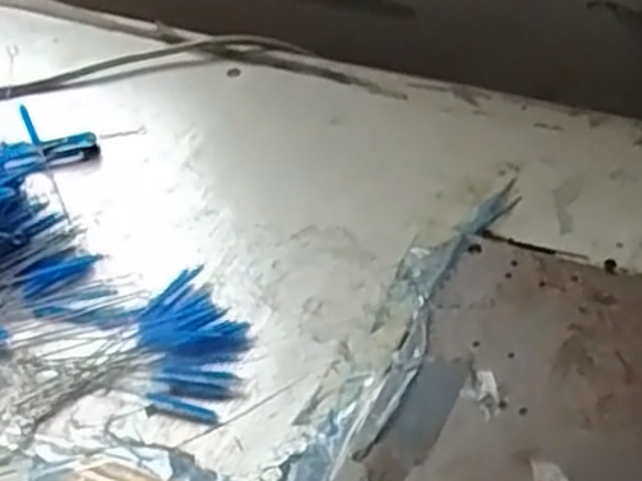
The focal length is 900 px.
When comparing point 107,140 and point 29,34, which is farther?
point 29,34

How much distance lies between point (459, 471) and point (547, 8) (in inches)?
17.75

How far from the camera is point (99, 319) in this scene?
0.566 metres

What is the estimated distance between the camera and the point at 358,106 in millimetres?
704

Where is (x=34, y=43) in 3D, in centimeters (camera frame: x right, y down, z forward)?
(-24.4, -16.8, 81.2)

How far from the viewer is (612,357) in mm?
488

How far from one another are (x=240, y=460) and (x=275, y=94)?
0.337 meters

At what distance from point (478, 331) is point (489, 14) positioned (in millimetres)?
379

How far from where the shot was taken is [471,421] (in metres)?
0.470

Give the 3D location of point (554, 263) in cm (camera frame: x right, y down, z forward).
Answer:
(14.4, 1.4, 54.7)

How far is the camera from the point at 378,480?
17.74 inches

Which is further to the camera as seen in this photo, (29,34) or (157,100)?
(29,34)

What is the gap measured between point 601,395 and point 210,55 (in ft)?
1.457

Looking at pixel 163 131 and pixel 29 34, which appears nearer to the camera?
pixel 163 131

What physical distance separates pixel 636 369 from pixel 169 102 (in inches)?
16.52

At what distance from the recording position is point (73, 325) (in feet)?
1.846

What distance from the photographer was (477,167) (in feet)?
2.079

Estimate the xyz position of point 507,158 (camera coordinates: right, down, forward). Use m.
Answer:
(0.132, -0.057, 0.634)

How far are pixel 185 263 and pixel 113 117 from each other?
19.3cm

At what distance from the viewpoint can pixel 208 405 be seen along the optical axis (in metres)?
0.511

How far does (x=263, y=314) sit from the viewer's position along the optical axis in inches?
21.85
